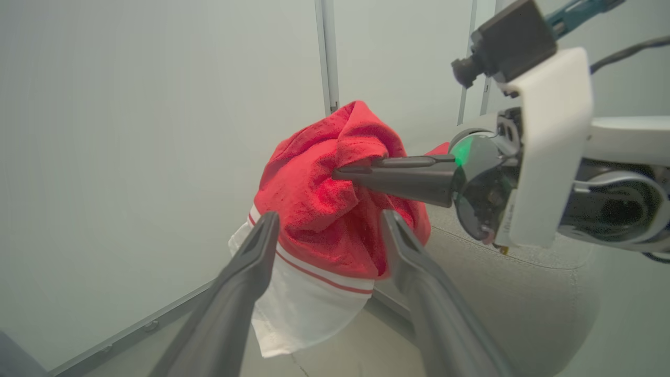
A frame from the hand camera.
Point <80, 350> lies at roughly 57.2cm from the camera.
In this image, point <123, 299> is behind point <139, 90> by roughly 9.3cm.
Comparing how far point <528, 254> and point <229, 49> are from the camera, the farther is point <229, 49>.
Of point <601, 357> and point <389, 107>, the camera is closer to point <601, 357>.
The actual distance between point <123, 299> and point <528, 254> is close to 87.3cm.
